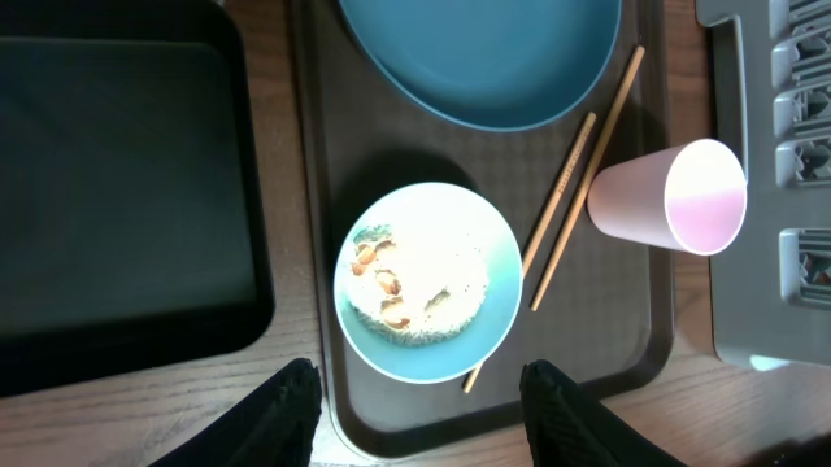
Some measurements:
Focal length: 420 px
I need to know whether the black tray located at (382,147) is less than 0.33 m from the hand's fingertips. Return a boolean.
true
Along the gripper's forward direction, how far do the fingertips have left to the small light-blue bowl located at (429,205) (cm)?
17.7 cm
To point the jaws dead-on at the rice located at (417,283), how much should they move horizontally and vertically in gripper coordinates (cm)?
left 0.1 cm, down 8.1 cm
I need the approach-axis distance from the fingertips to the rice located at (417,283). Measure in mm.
168 mm
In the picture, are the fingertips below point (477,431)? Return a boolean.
false
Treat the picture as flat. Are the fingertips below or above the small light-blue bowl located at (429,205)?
below
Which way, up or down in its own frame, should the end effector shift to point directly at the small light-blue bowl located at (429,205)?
down
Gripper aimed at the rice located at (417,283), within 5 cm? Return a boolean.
false
